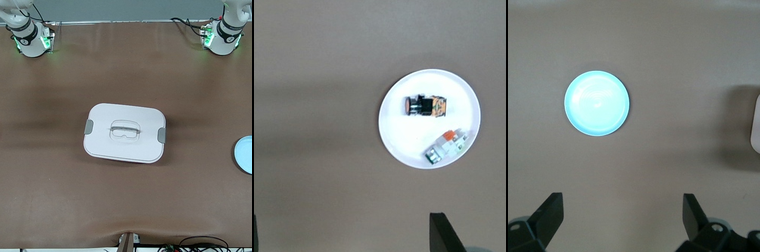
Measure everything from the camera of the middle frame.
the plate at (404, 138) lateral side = right
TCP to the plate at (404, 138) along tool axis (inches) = 15.0
